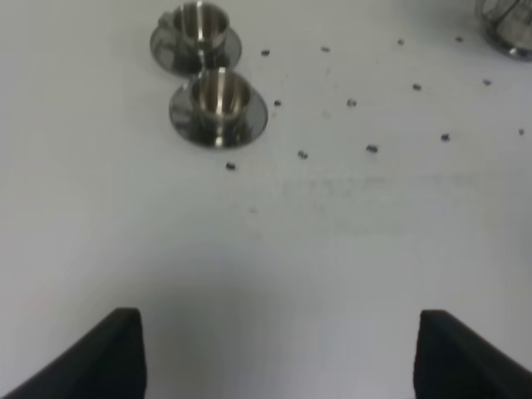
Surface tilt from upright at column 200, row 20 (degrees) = 39
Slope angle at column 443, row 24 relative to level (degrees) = 0
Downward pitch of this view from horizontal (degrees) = 57
